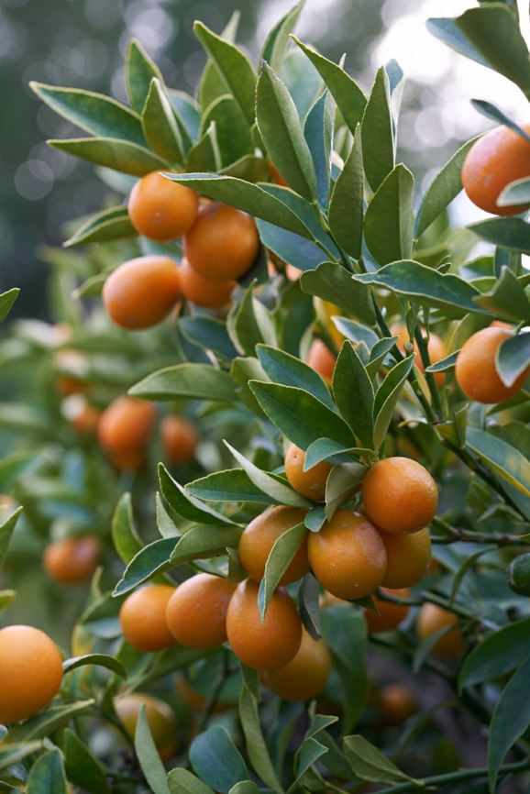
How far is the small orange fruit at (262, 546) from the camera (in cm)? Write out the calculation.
Edges: (282, 506), (282, 585)
Physical size ~ 2.8 cm
Size in the image = 585 - 506 = 79 px
Focal length ~ 2270 px
Distance = focal length * physical size / size in the image = 2270 * 2.8 / 79 = 80.5 cm
